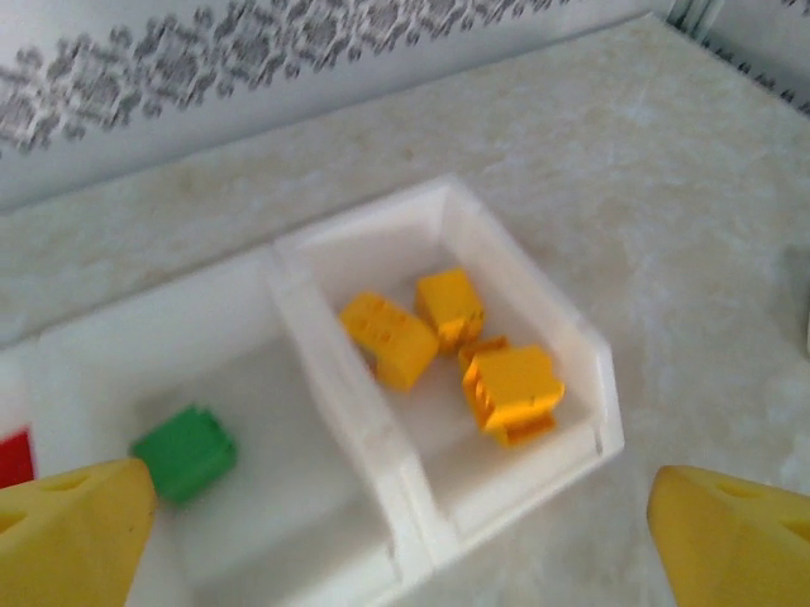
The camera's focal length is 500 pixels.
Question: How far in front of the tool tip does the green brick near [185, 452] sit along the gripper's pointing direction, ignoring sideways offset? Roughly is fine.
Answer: 13 cm forward.

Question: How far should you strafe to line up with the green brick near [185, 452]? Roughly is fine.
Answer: Around 11 cm to the left.

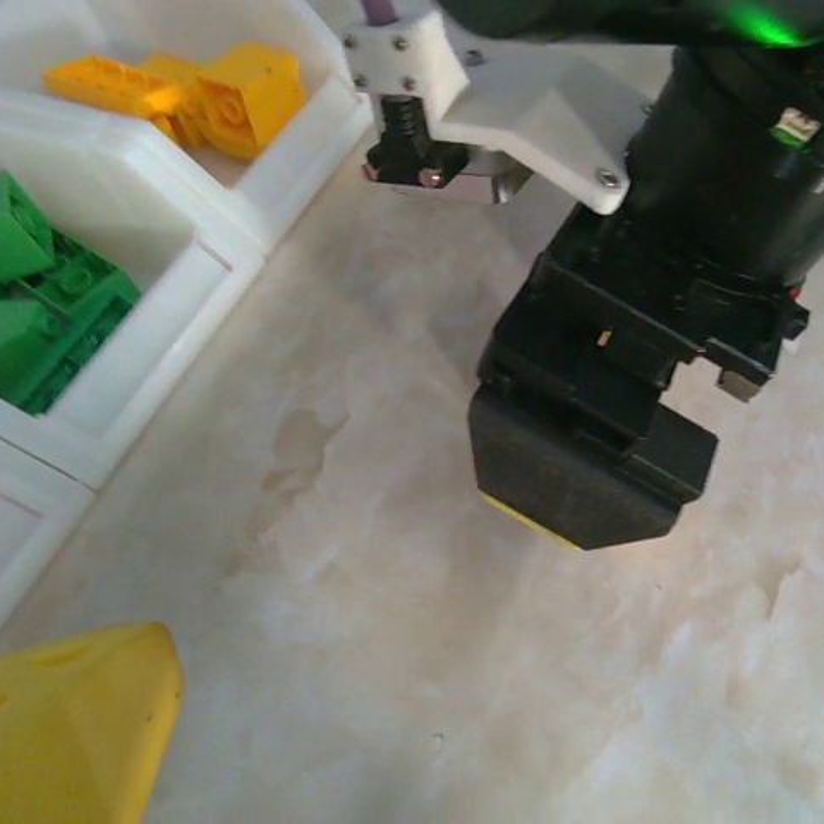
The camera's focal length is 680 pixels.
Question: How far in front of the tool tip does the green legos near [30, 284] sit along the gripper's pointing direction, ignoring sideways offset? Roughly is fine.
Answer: 23 cm forward.

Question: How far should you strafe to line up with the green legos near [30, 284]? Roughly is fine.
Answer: Around 22 cm to the left.

